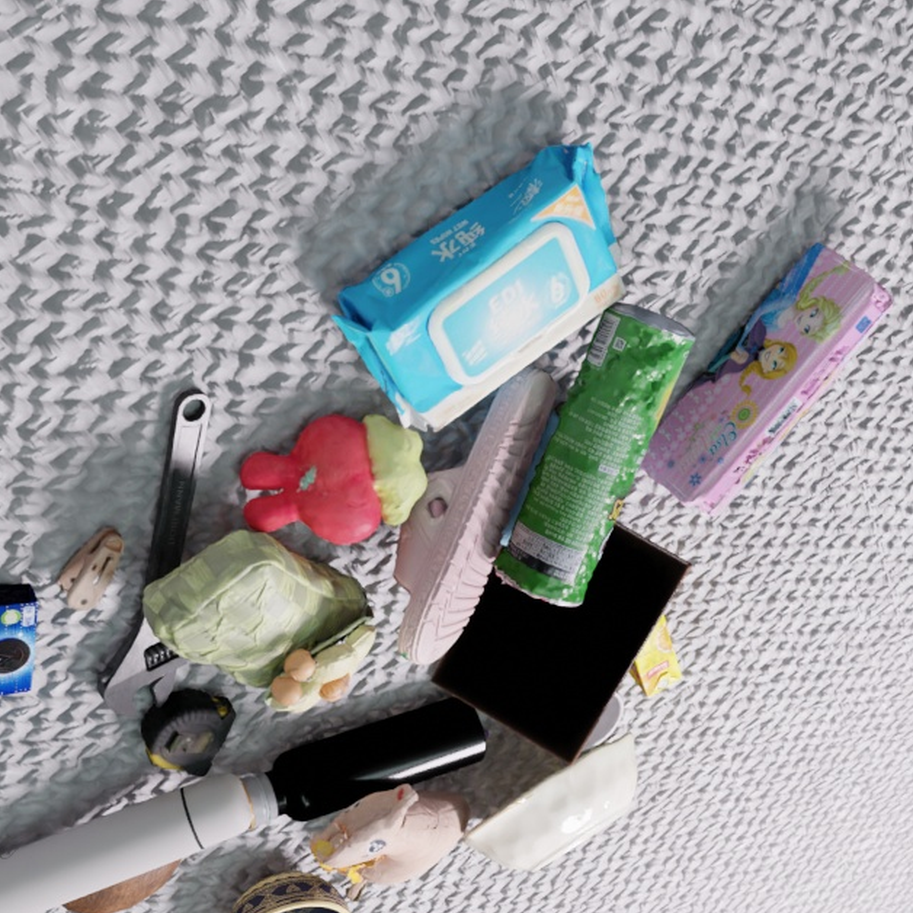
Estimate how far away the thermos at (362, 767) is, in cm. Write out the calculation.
Edge pixels: (272, 794), (482, 721)
Actual size across the view ≈ 18.7 cm
Size in pixels = sqrt((482 - 272)^2 + (794 - 721)^2) = 222 px
Focal length ≈ 1330 px
Depth = focal length * actual size / size in pixels = 1330 * 18.7 / 222 = 112.0 cm
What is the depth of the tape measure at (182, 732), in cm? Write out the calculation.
Edge pixels: (140, 724), (233, 724)
Actual size across the view ≈ 7.1 cm
Size in pixels = 233 - 140 = 93 px
Depth = focal length * actual size / size in pixels = 1330 * 7.1 / 93 = 101.5 cm
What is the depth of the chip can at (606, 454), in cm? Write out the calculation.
Edge pixels: (653, 312), (532, 598)
Actual size across the view ≈ 22.9 cm
Size in pixels = sqrt((653 - 532)^2 + (598 - 312)^2) = 311 px
Depth = focal length * actual size / size in pixels = 1330 * 22.9 / 311 = 97.9 cm
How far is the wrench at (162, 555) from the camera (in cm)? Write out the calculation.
Edge pixels: (209, 398), (125, 714)
Actual size across the view ≈ 23.1 cm
Size in pixels = sqrt((209 - 125)^2 + (714 - 398)^2) = 327 px
Depth = focal length * actual size / size in pixels = 1330 * 23.1 / 327 = 94.0 cm
